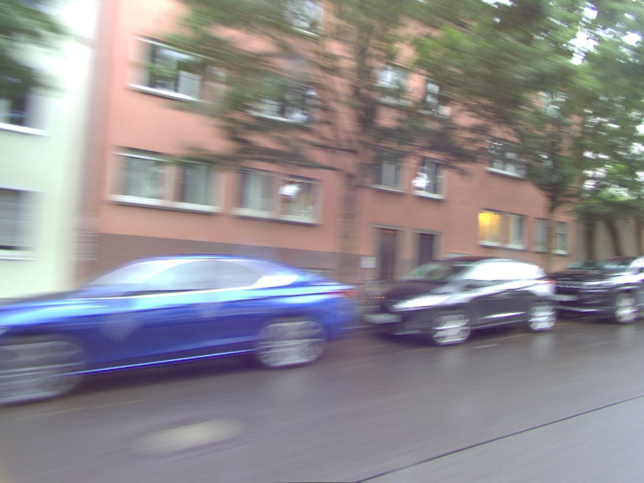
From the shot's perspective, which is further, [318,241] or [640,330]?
[318,241]

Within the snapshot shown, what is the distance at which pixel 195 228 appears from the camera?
1100 centimetres

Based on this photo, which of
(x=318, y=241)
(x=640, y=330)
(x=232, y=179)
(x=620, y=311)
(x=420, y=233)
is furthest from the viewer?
(x=420, y=233)

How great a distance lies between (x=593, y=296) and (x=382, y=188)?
6.99 metres

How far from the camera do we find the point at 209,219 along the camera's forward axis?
11163 mm

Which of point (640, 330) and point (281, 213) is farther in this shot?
point (281, 213)

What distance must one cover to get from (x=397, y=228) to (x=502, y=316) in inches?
278

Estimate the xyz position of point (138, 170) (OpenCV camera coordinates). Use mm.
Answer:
(-4843, -1800, 10513)

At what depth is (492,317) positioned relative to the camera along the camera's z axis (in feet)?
23.3

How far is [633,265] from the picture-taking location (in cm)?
914

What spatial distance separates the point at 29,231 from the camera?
923 centimetres

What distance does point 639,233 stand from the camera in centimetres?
2240

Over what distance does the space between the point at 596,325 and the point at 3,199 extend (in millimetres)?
13436

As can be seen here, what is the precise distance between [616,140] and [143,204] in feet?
49.8

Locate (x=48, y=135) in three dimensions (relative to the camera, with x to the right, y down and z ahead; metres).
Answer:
(-6.49, -2.40, 9.44)

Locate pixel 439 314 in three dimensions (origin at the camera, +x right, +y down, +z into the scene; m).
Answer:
(1.92, 1.13, 6.44)

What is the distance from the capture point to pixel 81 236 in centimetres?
971

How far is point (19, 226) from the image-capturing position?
30.6ft

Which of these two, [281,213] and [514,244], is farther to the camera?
[514,244]

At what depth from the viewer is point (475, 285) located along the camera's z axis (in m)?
6.78

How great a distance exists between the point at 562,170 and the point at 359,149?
6772 mm

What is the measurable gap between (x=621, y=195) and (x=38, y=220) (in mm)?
22434

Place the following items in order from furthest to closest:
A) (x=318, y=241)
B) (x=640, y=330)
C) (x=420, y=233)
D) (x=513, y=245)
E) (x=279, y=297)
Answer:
1. (x=513, y=245)
2. (x=420, y=233)
3. (x=318, y=241)
4. (x=640, y=330)
5. (x=279, y=297)
